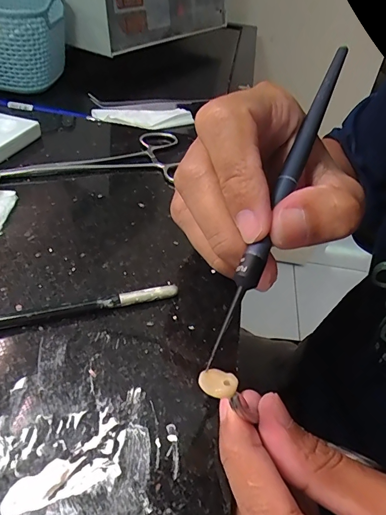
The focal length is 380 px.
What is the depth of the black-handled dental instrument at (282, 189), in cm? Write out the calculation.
Opposite edges: (346, 47), (206, 370)
Physical size ≈ 13.7 cm
Size in pixels = √((346 − 206)² + (370 − 47)²) = 352 px
Depth = focal length × physical size / size in pixels = 380 × 13.7 / 352 = 14.8 cm
